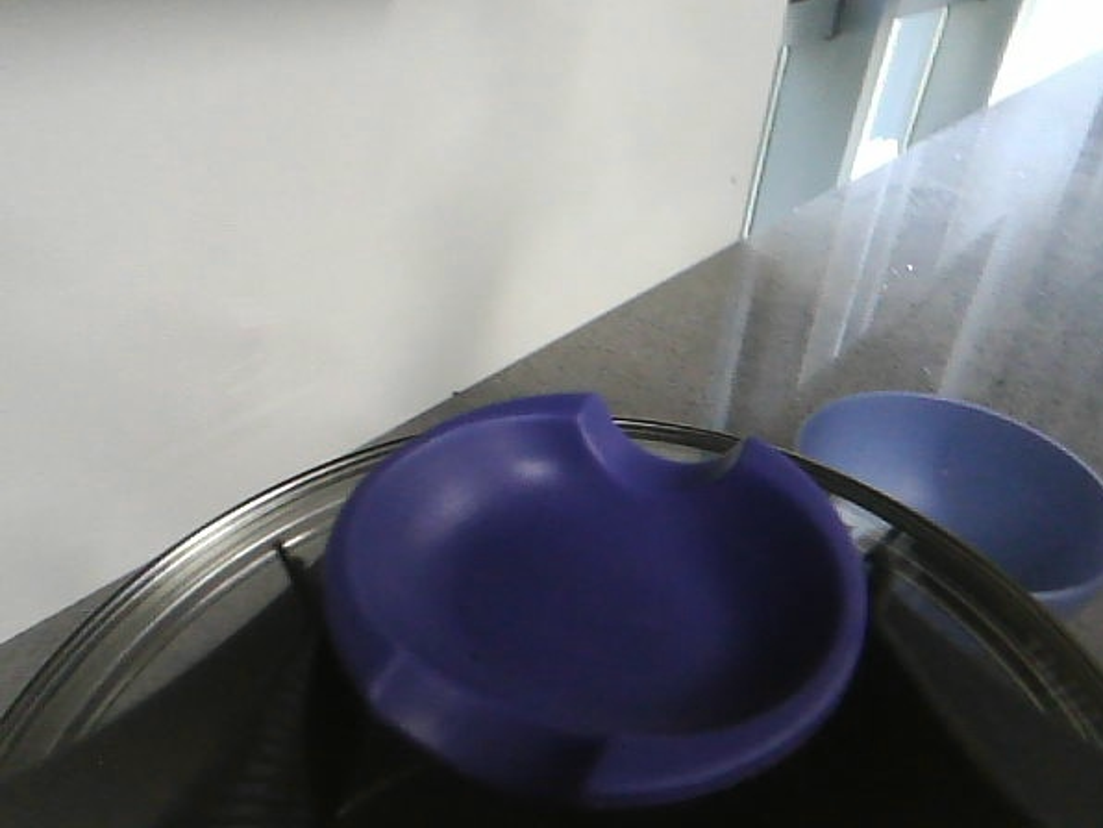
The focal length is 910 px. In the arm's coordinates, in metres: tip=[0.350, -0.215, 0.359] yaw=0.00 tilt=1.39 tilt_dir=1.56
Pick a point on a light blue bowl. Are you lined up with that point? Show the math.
Light blue bowl: pixel (976, 471)
Where the gripper would land if lowered straight down: (590, 606)
Offset right in the picture: about 0.227 m
Offset up in the picture: about 0.308 m
Picture right, in the arm's axes = (cos(yaw), sin(yaw)) = (cos(0.00), sin(0.00)) = (1.000, 0.000)
Picture up, in the arm's axes = (-sin(yaw), cos(yaw)) = (0.000, 1.000)
Move = offset right * picture right + offset up * picture up = 0.227 * (1.000, 0.000) + 0.308 * (0.000, 1.000) = (0.227, 0.308) m
Target = tip + move = (0.350, -0.215) + (0.227, 0.308) = (0.577, 0.093) m
Length of the move = sqrt(0.227^2 + 0.308^2) = 0.383 m
Lined up (within 0.02 m)? 0.383 >= 0.02, so no
